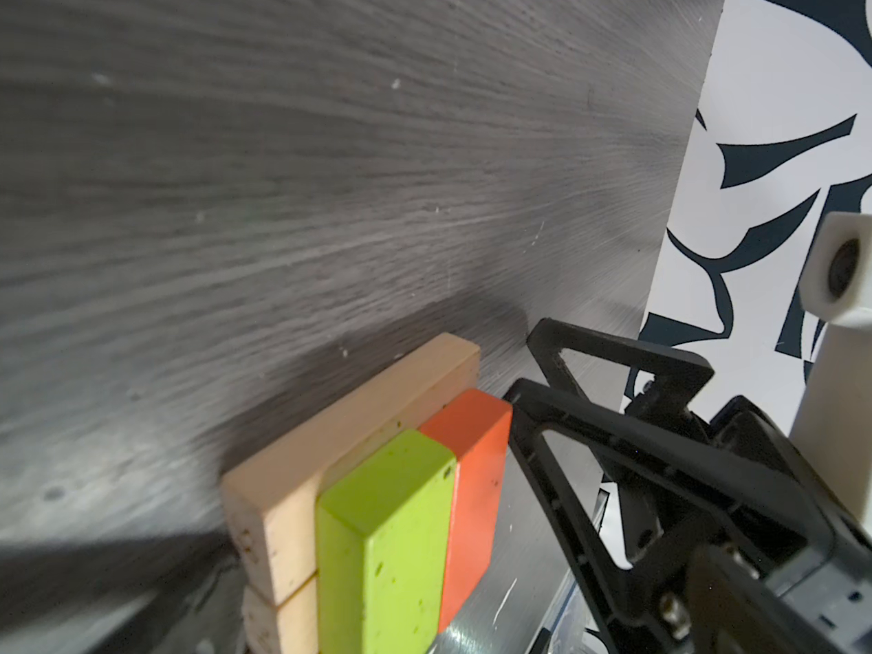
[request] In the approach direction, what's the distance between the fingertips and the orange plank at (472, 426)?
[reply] 0.035 metres
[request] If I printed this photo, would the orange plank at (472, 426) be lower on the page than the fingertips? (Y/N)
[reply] N
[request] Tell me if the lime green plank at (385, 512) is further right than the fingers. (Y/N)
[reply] N
